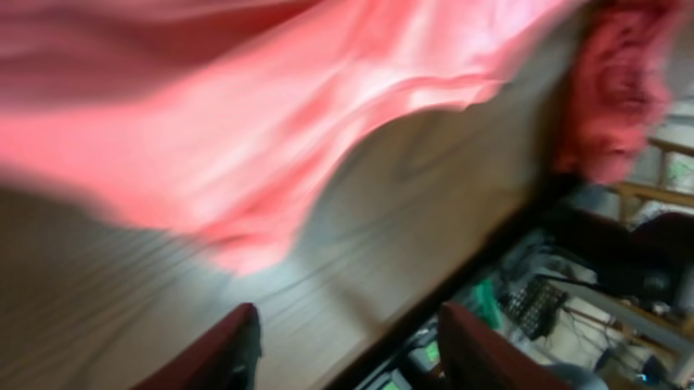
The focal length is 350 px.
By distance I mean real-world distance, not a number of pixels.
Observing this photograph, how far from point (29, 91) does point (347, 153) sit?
194mm

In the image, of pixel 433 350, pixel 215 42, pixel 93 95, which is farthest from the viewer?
pixel 433 350

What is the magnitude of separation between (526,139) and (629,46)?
0.551ft

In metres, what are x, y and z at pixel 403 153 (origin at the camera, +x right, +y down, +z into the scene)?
(0.048, -0.038, 0.311)

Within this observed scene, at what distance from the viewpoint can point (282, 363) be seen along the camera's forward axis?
1.045 feet

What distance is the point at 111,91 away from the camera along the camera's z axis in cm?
19.6

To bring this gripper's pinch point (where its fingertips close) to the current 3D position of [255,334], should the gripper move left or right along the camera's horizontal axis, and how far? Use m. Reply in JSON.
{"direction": "left", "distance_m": 0.024}

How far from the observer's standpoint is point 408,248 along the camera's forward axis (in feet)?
1.150

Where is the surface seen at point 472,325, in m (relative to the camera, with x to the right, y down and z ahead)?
(0.027, 0.028, 0.077)

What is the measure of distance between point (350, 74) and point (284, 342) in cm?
23.5

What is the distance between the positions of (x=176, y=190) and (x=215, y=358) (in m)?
0.189

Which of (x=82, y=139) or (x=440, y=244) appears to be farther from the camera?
(x=440, y=244)

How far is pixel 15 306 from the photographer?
0.672 ft

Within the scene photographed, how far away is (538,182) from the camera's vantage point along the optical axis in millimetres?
425

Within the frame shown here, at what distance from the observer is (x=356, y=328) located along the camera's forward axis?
0.350 m

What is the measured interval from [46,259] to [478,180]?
36.0cm

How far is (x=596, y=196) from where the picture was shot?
44.3 cm

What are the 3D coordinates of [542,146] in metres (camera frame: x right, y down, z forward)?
(0.225, -0.057, 0.407)

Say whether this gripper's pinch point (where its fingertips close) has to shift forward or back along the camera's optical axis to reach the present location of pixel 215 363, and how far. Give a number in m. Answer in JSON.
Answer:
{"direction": "back", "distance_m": 0.030}

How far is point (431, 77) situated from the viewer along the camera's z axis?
29.9 centimetres

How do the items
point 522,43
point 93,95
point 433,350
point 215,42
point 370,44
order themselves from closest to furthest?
point 93,95, point 215,42, point 370,44, point 522,43, point 433,350

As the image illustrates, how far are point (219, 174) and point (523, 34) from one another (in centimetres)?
30.8

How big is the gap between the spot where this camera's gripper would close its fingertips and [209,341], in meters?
0.037

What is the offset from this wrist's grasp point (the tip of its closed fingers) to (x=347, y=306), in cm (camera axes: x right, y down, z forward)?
(-0.1, 7.1, 24.0)

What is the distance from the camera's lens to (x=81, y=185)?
20.2 centimetres

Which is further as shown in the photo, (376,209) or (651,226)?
(651,226)

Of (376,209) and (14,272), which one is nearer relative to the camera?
(14,272)
